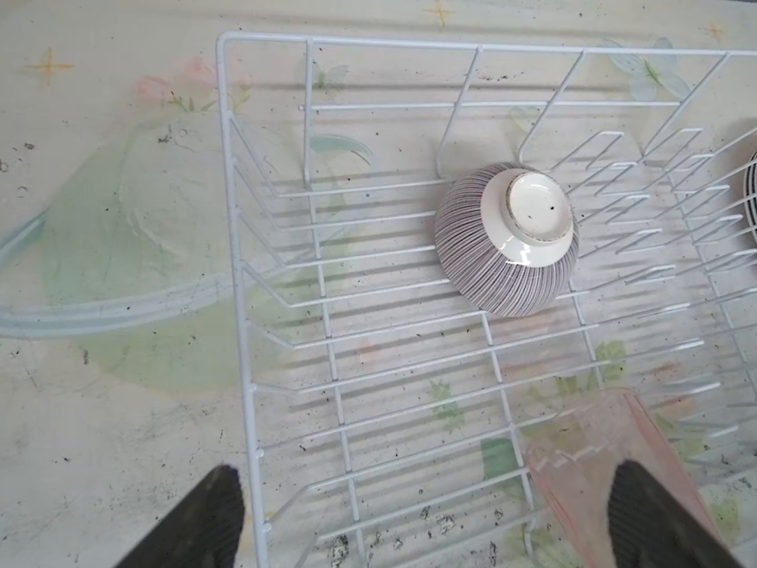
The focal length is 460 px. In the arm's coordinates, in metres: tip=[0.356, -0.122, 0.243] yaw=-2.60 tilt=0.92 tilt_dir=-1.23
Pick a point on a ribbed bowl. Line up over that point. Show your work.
Ribbed bowl: pixel (506, 243)
Going straight down, the gripper lands at: (330, 470)
Error right in the image ≈ 0.097 m
Error up in the image ≈ 0.127 m
Image right, in the arm's axes = (cos(yaw), sin(yaw)) = (cos(-2.60), sin(-2.60)) = (-0.857, -0.516)
Image up, in the arm's axes = (-sin(yaw), cos(yaw)) = (0.516, -0.857)
Move = error right × image right + error up × image up = 0.097 × (-0.857, -0.516) + 0.127 × (0.516, -0.857) = (-0.018, -0.159) m
Goal = tip + move = (0.356, -0.122) + (-0.018, -0.159) = (0.338, -0.281) m
Length of the move = √((-0.018)² + (-0.159)²) = 0.160 m
Already lined up (within 0.02 m)? 0.160 ≥ 0.02, so no
